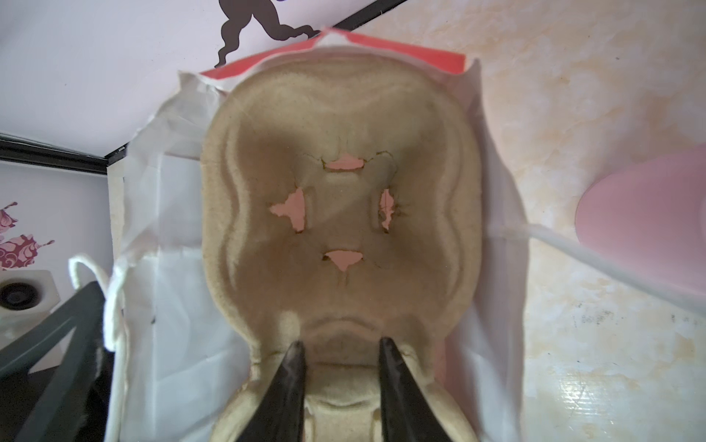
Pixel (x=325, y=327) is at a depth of 3.7 in.
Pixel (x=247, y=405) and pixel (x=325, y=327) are 1.5 in apart.
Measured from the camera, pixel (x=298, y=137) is 4.6 in away.
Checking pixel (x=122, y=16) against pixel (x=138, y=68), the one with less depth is pixel (x=122, y=16).
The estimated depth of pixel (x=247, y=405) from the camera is 3.5 in.
